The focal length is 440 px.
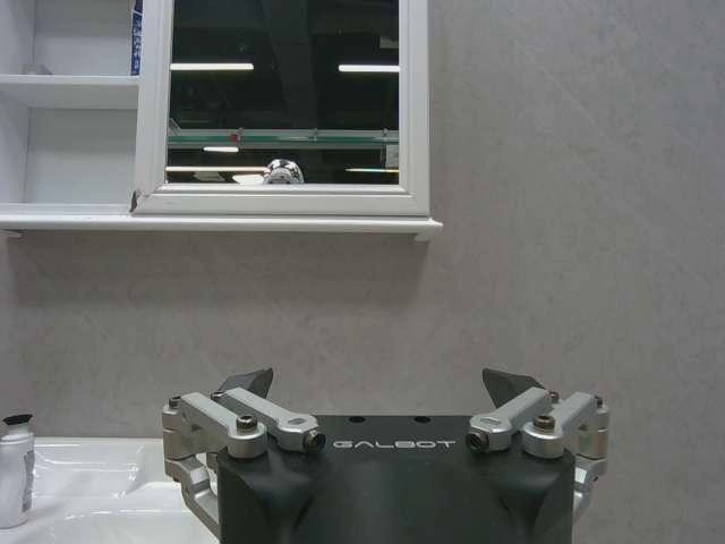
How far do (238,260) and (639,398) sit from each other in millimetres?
782

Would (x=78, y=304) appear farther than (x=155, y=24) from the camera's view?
Yes

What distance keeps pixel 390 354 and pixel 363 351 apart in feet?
0.164

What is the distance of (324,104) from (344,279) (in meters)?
0.309

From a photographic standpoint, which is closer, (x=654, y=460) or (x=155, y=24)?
(x=155, y=24)

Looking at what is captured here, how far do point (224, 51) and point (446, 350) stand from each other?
2.161ft

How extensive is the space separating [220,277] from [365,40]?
0.494 m

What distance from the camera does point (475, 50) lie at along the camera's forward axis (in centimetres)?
85.0

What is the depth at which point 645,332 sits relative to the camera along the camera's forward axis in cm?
81.3

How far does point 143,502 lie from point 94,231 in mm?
487

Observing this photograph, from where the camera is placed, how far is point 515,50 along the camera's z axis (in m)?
0.850

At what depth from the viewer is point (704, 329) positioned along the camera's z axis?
813 mm

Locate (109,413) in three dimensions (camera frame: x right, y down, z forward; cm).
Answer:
(-45.3, 25.2, 80.3)

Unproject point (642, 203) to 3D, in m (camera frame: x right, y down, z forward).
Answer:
(0.541, -0.137, 0.830)

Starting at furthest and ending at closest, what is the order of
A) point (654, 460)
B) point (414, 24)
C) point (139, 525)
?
point (654, 460), point (414, 24), point (139, 525)

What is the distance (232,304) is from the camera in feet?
2.679

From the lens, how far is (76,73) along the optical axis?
0.835m

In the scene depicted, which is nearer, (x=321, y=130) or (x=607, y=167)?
(x=321, y=130)

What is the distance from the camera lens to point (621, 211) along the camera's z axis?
2.719ft

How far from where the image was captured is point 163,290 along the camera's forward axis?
2.684ft

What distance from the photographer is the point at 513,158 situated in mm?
836

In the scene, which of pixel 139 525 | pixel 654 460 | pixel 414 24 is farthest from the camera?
pixel 654 460

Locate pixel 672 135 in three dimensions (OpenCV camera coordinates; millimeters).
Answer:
(603, -269, 839)
